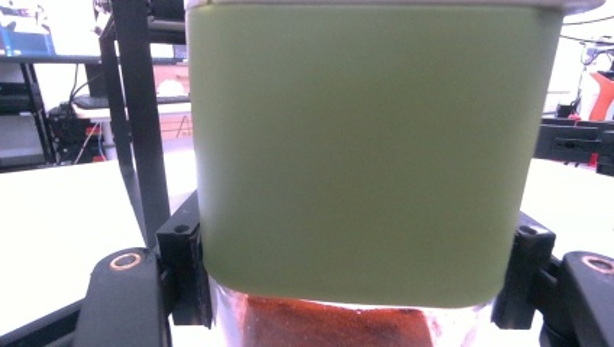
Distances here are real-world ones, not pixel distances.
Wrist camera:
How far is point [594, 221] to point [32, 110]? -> ~2.958 metres.
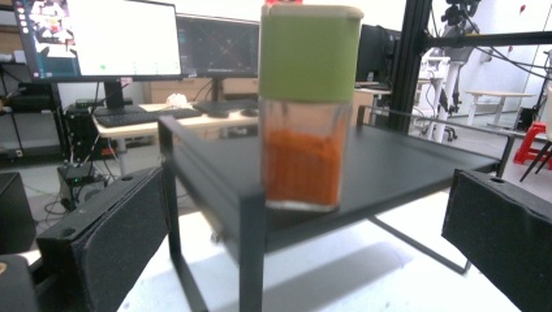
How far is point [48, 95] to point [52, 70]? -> ~1.435 metres.
